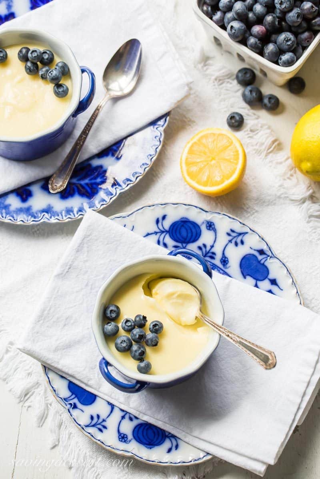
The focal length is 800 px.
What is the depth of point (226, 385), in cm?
65.8
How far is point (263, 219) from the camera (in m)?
0.735
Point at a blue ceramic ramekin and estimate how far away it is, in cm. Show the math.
Location: (168, 271)
Opposite edges: (117, 388), (193, 251)
Size in pixels = √((193 − 117)² + (388 − 251)²) = 157 px
Physical size ≈ 12.1 cm
Depth = focal length × physical size ÷ size in pixels = 800 × 12.1 ÷ 157 = 61.7 cm
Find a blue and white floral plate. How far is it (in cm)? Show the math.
Location: (223, 259)
Opposite edges: (109, 448), (230, 217)
Size in pixels = √((230 − 109)² + (448 − 217)²) = 261 px
Physical size ≈ 22.4 cm
Depth = focal length × physical size ÷ size in pixels = 800 × 22.4 ÷ 261 = 68.7 cm
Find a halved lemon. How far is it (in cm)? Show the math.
Location: (213, 162)
Opposite edges: (204, 194), (223, 128)
Size in pixels = √((223 − 204)² + (194 − 128)²) = 69 px
Physical size ≈ 6.1 cm
Depth = focal length × physical size ÷ size in pixels = 800 × 6.1 ÷ 69 = 70.7 cm
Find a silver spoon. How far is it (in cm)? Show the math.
Location: (113, 88)
Opposite edges: (52, 192), (138, 40)
Size in pixels = √((138 − 52)² + (192 − 40)²) = 175 px
Physical size ≈ 15.9 cm
Depth = focal length × physical size ÷ size in pixels = 800 × 15.9 ÷ 175 = 72.7 cm
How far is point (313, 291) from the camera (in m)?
0.716
